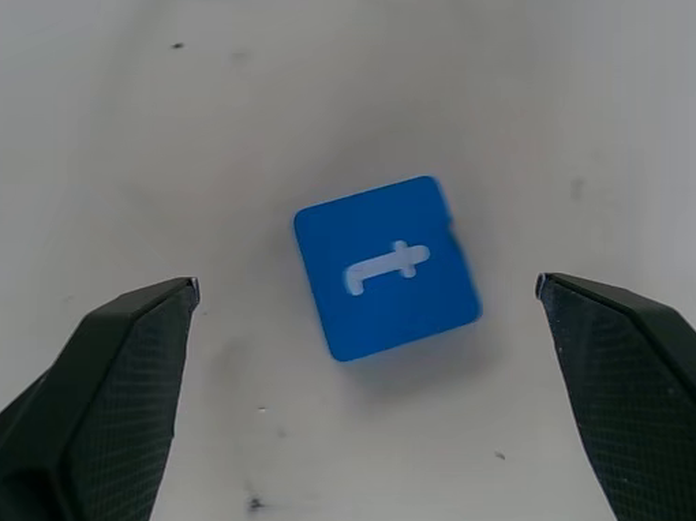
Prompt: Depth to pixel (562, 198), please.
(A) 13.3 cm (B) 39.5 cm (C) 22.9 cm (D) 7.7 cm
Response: A

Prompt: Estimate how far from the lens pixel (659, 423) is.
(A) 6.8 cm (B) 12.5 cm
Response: A

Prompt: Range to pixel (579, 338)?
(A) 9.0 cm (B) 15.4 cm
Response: A

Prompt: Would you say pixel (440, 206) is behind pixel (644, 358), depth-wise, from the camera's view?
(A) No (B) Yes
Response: B

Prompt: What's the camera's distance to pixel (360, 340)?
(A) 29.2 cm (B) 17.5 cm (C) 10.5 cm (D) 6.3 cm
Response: C

